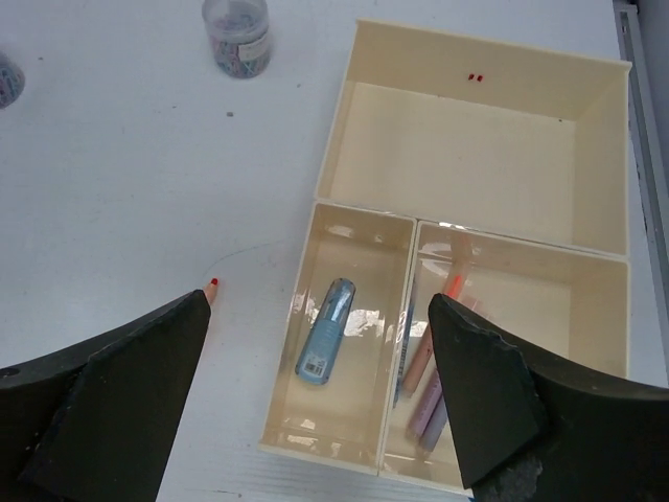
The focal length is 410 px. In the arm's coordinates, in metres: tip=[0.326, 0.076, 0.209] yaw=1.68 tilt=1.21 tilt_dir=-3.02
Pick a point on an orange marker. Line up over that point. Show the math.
Orange marker: pixel (454, 284)
Where the gripper would land: (330, 350)
Error right in the picture ≈ 0.101 m
Error up in the picture ≈ 0.055 m
Picture right, in the arm's axes = (cos(yaw), sin(yaw)) = (cos(1.68), sin(1.68)) = (-0.109, 0.994)
Picture up, in the arm's axes = (-sin(yaw), cos(yaw)) = (-0.994, -0.109)
Move = error right × picture right + error up × picture up = 0.101 × (-0.109, 0.994) + 0.055 × (-0.994, -0.109) = (-0.066, 0.094) m
New position = tip + move = (0.326, 0.076) + (-0.066, 0.094) = (0.260, 0.170) m
Length of the move = √((-0.066)² + 0.094²) = 0.115 m
Already lined up (within 0.02 m)? 0.115 ≥ 0.02, so no
